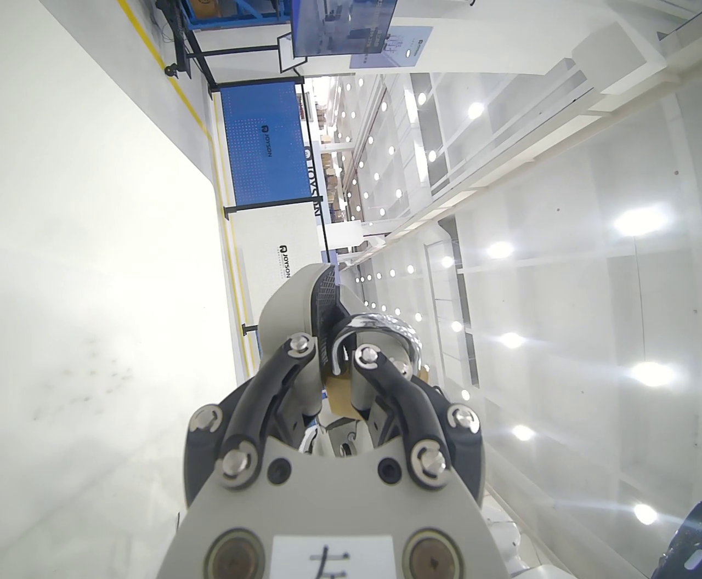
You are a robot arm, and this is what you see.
- the surface at (537, 155) z distance from camera: 375 cm
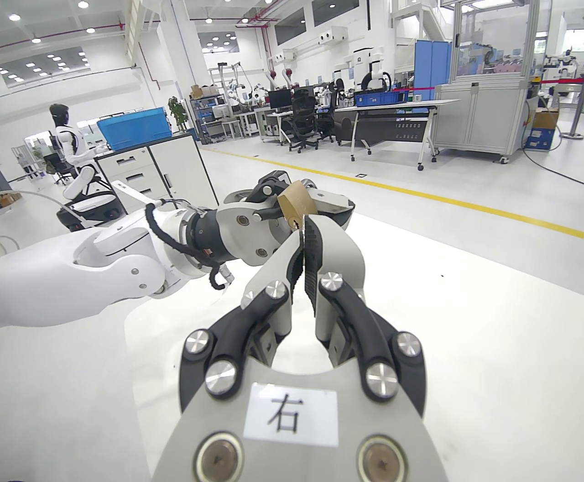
- the surface at (441, 53) z distance from camera: 540 cm
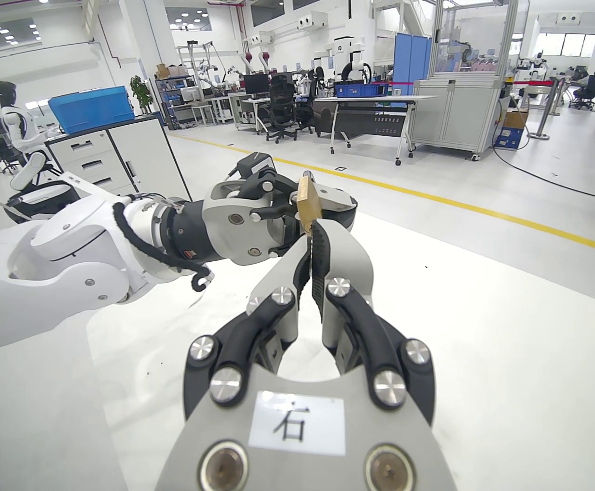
- the surface at (341, 30) z distance from camera: 543 cm
